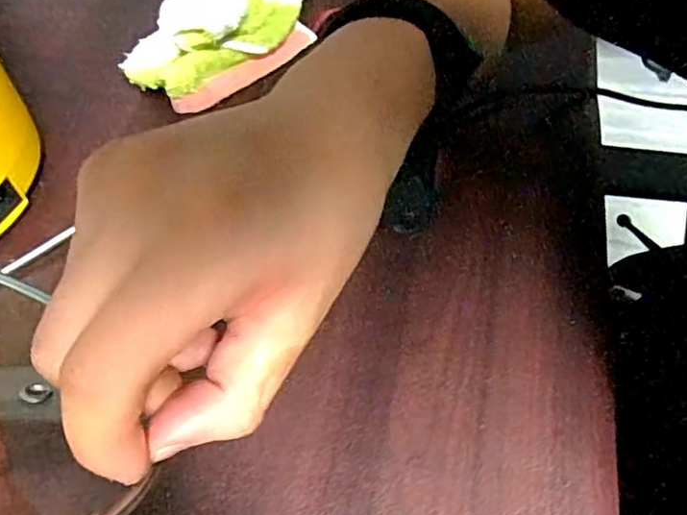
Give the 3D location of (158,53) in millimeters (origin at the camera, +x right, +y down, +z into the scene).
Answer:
(-130, -145, 436)

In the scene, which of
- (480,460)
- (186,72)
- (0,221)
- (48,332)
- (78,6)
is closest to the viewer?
(48,332)

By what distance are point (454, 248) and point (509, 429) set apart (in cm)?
10.2

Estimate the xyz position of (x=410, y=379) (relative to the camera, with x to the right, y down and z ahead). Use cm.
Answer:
(3.4, 6.0, 30.5)

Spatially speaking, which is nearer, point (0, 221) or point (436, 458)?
point (436, 458)

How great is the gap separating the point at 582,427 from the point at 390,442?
0.293 ft

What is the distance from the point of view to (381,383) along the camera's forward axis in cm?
30.4

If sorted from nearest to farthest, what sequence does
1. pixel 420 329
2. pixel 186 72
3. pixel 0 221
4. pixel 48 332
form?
pixel 48 332
pixel 420 329
pixel 0 221
pixel 186 72

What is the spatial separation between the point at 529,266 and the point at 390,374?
10.3cm

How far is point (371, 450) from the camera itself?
286 millimetres

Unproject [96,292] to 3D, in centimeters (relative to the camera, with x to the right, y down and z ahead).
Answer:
(-5.5, 0.8, 14.0)

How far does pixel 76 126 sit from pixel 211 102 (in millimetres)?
99

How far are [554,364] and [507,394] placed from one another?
30 millimetres

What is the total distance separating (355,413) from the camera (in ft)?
0.973

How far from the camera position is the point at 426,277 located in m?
0.332

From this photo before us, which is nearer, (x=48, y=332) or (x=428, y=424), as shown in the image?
(x=48, y=332)

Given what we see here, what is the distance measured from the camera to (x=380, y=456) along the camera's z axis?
28.5 centimetres

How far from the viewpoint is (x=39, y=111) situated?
0.431 metres

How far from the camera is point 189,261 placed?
0.135 metres

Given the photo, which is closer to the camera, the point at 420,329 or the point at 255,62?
the point at 420,329

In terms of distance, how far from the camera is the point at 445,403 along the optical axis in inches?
11.66

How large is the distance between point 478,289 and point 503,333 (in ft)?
0.092

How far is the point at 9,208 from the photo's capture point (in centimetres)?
37.2
